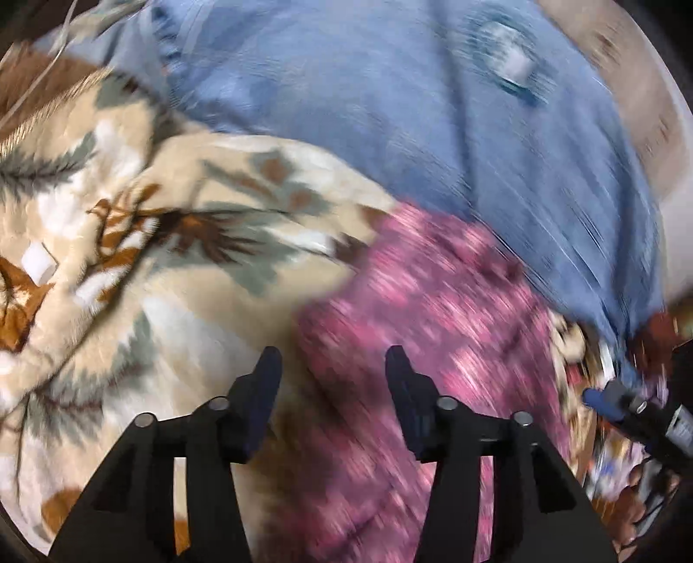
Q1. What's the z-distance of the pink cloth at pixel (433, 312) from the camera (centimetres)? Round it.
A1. Looks like 22 cm.

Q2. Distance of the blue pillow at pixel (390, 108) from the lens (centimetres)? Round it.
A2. About 27 cm from the camera.

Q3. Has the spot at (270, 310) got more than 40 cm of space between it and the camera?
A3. No

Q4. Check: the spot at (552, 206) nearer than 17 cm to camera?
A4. No

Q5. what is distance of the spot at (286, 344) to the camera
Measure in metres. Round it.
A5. Around 0.17 m.

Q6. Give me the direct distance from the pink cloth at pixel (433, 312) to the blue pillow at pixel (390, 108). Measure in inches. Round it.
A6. It comes to 10 in.

